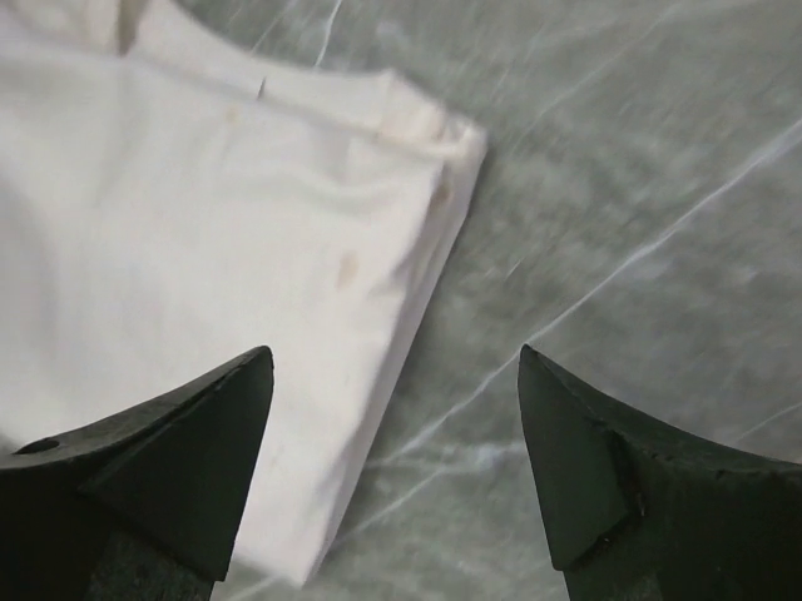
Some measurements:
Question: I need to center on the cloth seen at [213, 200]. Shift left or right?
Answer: left

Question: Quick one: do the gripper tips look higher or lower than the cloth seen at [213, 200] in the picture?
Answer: lower

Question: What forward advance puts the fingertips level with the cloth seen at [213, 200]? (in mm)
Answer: 105 mm

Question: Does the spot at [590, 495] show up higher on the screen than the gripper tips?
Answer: no

